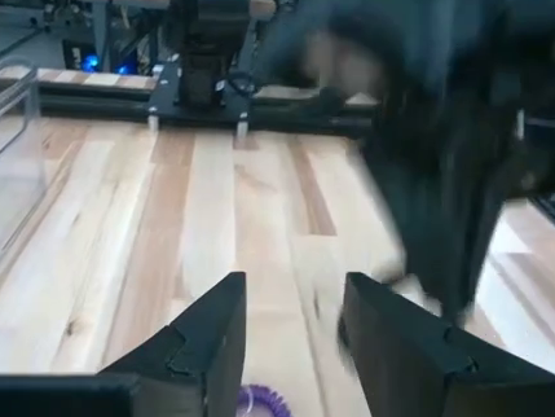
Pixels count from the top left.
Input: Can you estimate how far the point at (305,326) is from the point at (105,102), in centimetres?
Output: 39.0
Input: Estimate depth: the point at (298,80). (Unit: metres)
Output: 0.157
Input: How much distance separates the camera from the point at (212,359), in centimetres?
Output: 6.3
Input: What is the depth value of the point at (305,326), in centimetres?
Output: 27.1
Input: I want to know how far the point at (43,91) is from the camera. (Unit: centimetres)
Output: 51.4
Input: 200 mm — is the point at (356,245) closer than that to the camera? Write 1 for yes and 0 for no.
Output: 0
